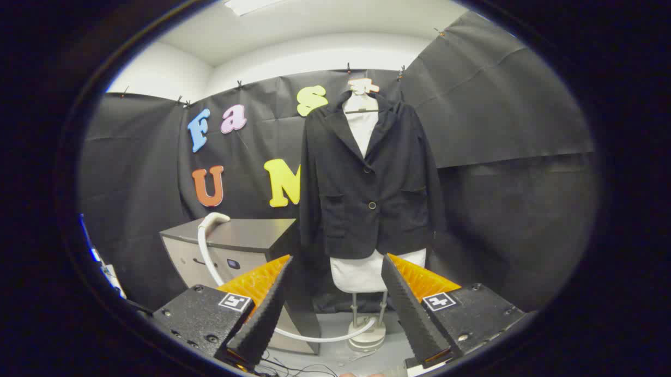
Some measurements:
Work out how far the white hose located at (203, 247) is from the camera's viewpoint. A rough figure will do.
36 centimetres
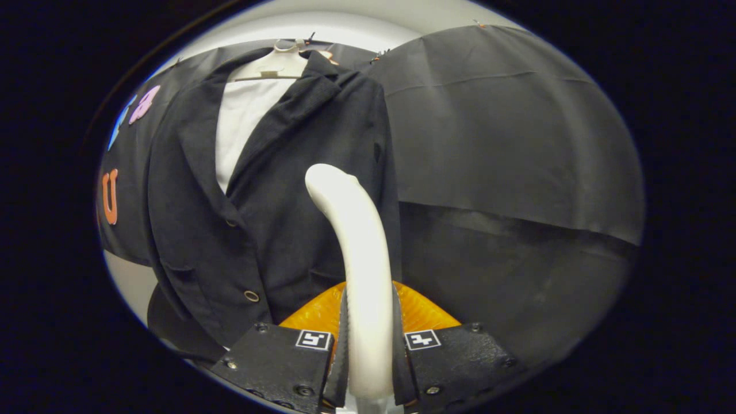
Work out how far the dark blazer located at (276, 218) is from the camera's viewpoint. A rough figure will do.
19 centimetres
